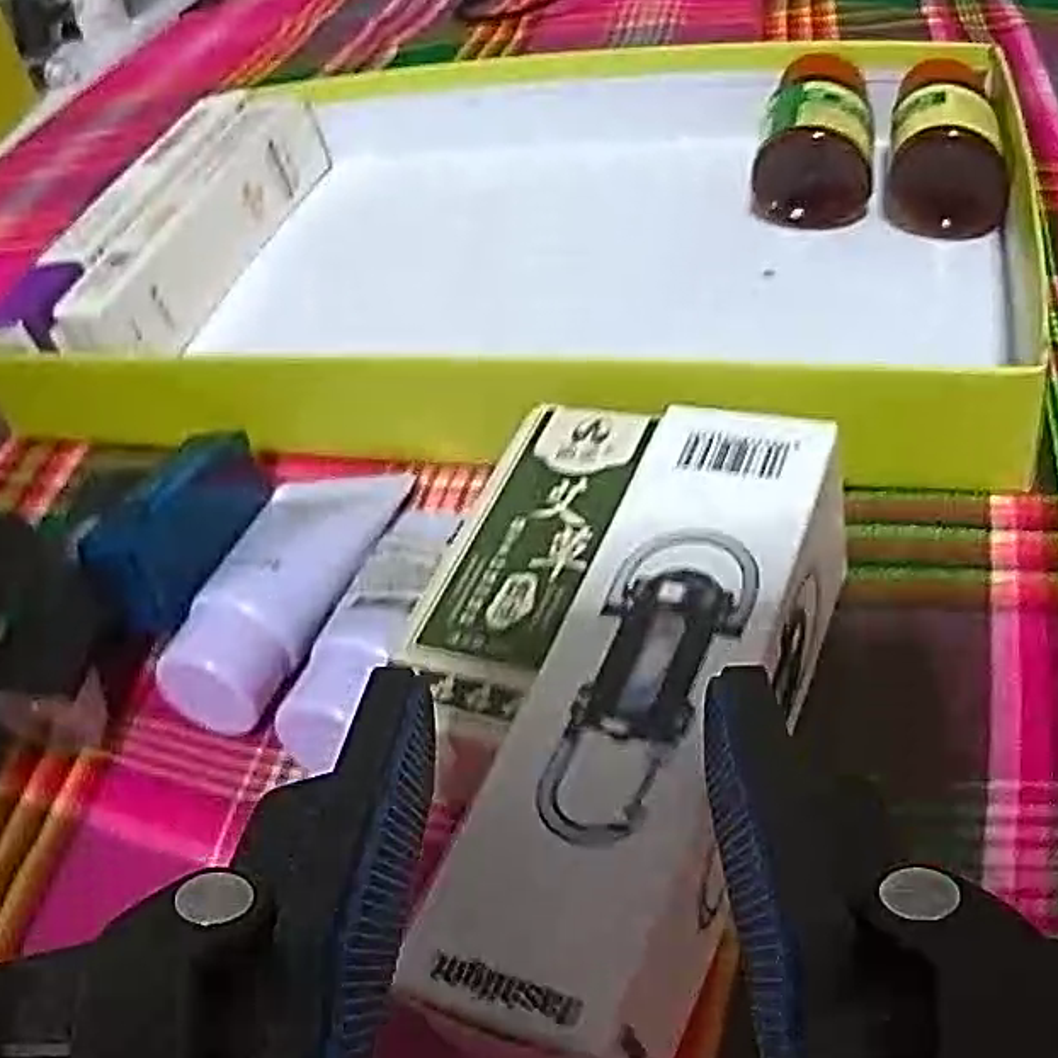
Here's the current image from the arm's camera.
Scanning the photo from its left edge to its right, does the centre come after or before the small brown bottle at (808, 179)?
before

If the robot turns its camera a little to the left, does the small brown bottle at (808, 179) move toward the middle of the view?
no

